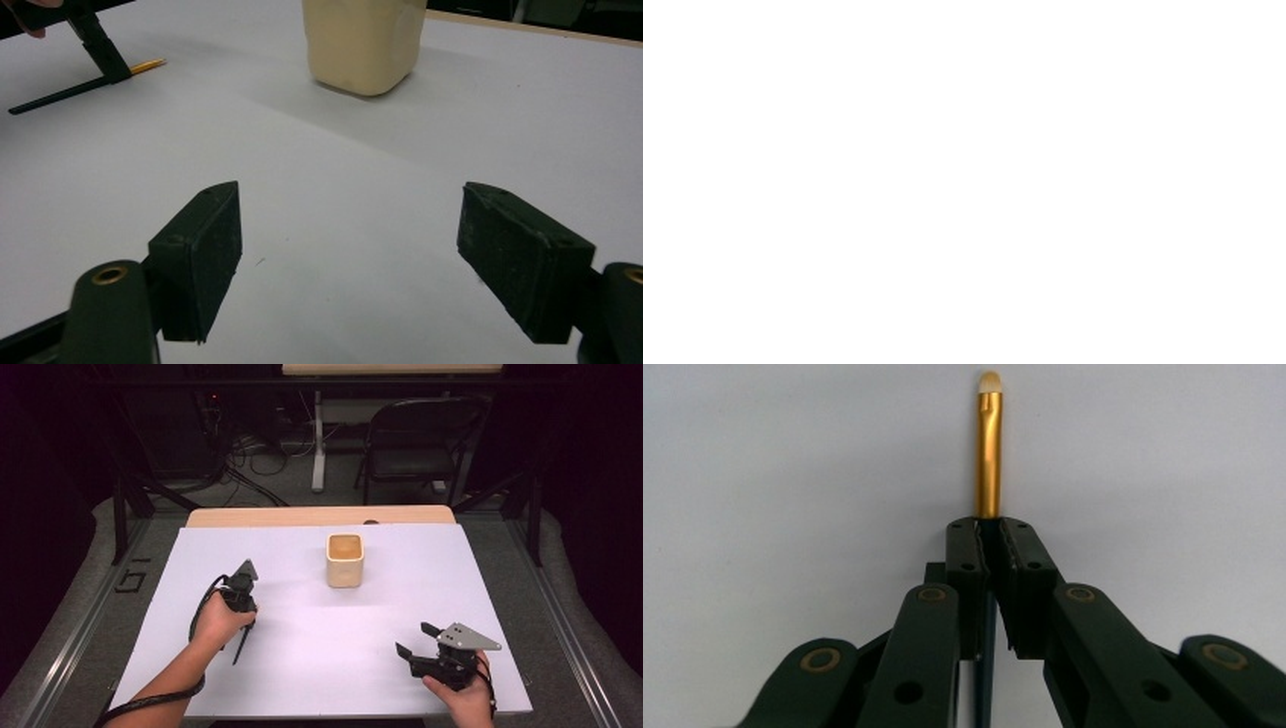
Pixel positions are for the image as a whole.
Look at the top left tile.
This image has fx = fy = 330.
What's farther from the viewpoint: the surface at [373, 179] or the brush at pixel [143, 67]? I'd go with the brush at pixel [143, 67].
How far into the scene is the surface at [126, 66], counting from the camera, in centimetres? 33cm, roughly.
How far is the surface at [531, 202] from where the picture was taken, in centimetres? Depth: 19cm.
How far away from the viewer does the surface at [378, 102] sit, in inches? The depth is 11in.
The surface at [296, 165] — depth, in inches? 9in from the camera.
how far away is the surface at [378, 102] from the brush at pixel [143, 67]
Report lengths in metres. Around 0.25m.
